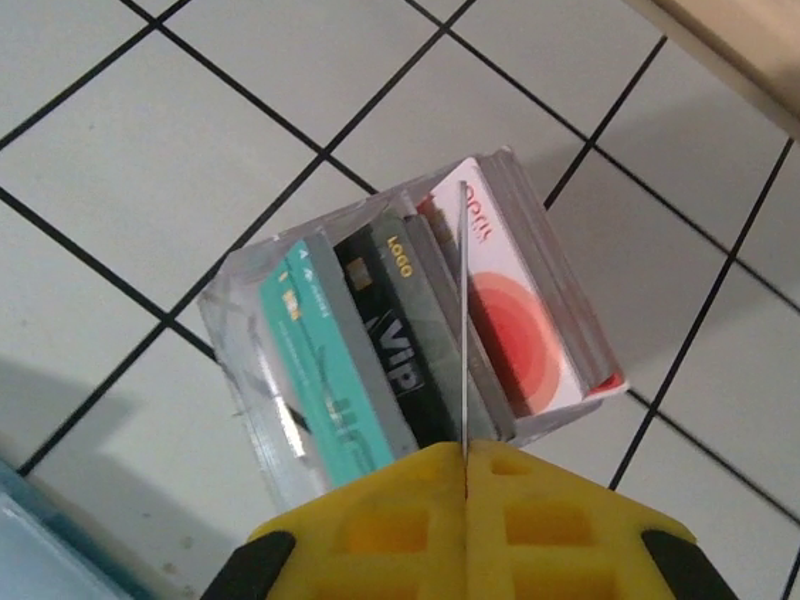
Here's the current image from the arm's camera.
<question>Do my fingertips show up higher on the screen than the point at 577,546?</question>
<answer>Yes.</answer>
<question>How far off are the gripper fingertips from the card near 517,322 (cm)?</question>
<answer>Something like 10.0 cm.</answer>
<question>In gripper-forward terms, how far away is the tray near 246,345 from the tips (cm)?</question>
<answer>12.3 cm or so.</answer>
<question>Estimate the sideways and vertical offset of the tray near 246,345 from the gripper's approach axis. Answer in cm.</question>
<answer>It's 8.7 cm left and 6.0 cm down in the gripper's frame.</answer>
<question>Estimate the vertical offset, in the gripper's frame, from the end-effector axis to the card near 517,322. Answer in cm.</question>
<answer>For the arm to point straight at the card near 517,322, its up/down shift in the end effector's frame is 3.0 cm down.</answer>
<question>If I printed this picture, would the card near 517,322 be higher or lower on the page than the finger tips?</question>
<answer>In the picture, the card near 517,322 appears higher than the finger tips.</answer>
